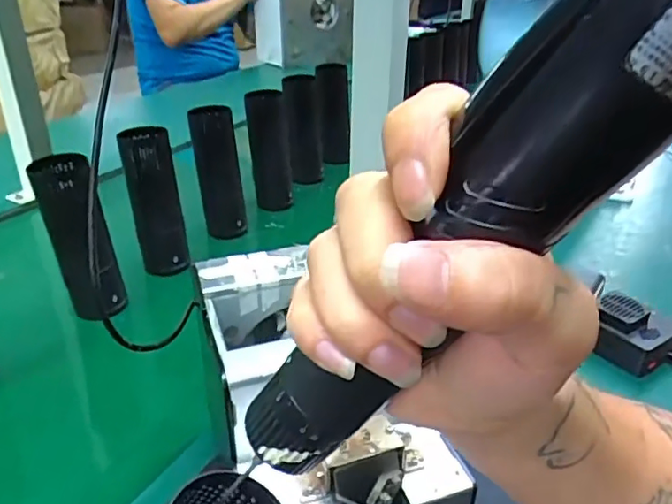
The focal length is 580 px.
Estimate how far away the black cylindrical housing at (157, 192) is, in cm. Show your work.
Edges: (140, 126), (168, 275)
Actual size ≈ 17.2 cm
Size in the image = sqrt((168 - 140)^2 + (275 - 126)^2) = 152 px
Depth = focal length * actual size / size in the image = 580 * 17.2 / 152 = 65.6 cm
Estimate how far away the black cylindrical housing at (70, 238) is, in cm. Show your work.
Edges: (50, 154), (99, 320)
Actual size ≈ 17.3 cm
Size in the image = sqrt((99 - 50)^2 + (320 - 154)^2) = 173 px
Depth = focal length * actual size / size in the image = 580 * 17.3 / 173 = 58.0 cm
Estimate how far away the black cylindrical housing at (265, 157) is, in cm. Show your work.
Edges: (263, 89), (277, 211)
Actual size ≈ 17.5 cm
Size in the image = sqrt((277 - 263)^2 + (211 - 89)^2) = 123 px
Depth = focal length * actual size / size in the image = 580 * 17.5 / 123 = 82.5 cm
